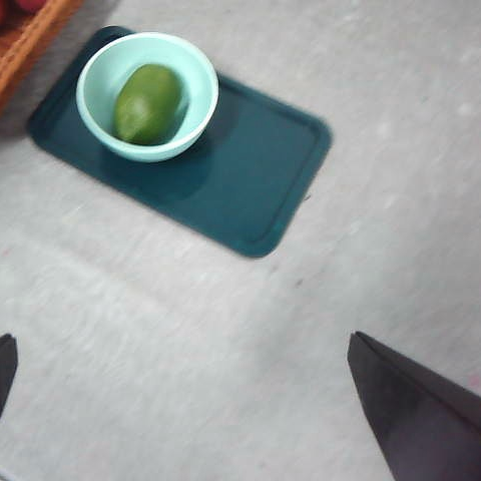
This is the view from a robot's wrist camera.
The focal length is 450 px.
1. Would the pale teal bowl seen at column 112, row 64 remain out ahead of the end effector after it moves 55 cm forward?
Nope
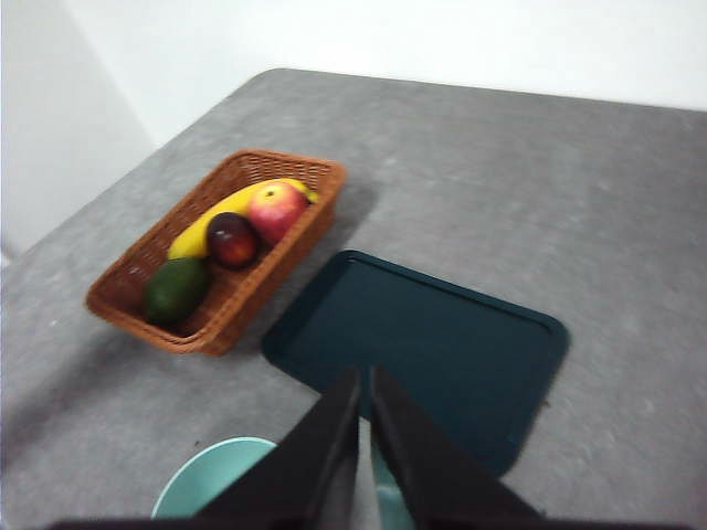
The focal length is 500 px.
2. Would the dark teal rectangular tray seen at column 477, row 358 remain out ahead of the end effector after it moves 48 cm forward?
Nope
